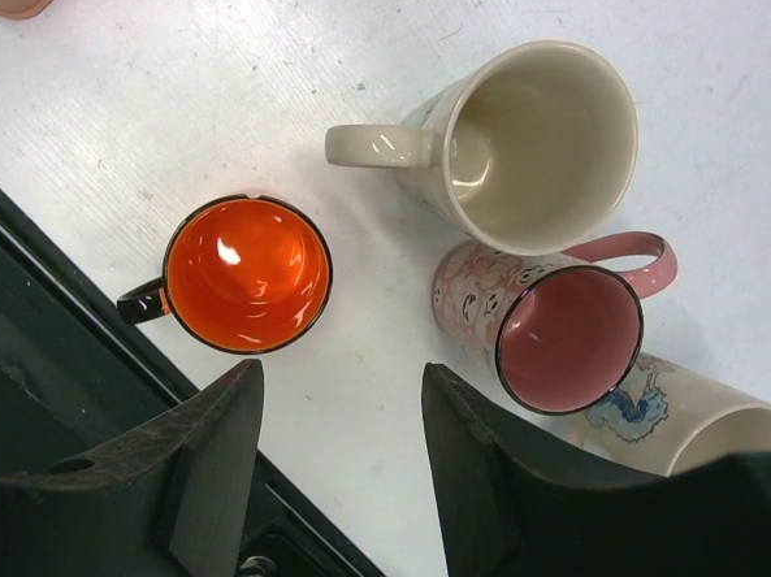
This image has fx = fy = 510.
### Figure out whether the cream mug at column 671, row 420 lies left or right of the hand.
That's right.

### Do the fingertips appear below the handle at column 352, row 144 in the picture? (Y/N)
Y.

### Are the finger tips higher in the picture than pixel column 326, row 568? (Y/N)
Y.

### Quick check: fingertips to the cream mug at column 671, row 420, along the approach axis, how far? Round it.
That'd be 6 cm.

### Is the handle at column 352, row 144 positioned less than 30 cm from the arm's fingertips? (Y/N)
Y

